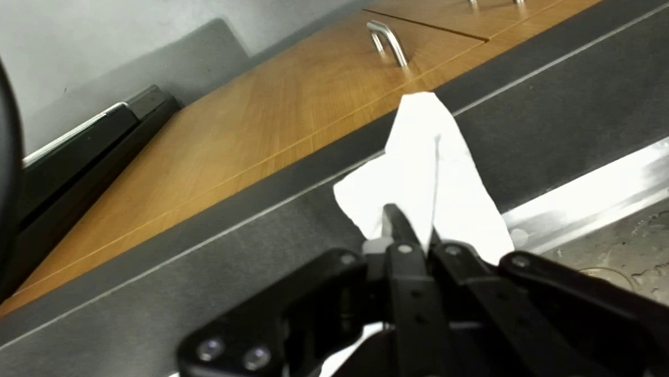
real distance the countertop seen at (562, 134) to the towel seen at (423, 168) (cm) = 6.4
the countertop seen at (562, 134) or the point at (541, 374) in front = point at (541, 374)
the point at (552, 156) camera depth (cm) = 18.3
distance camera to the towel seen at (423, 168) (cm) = 17.1
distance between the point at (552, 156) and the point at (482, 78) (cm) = 4.6
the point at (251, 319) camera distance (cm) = 9.4
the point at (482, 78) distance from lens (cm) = 18.4
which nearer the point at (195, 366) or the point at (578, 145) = point at (195, 366)
